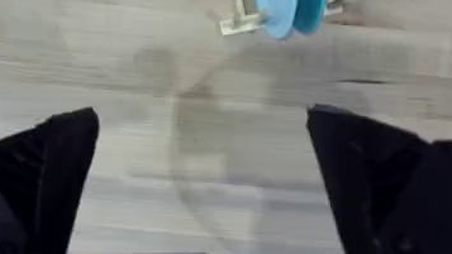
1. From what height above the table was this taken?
Around 49.0cm
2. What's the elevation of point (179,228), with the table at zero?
Around 0.0cm
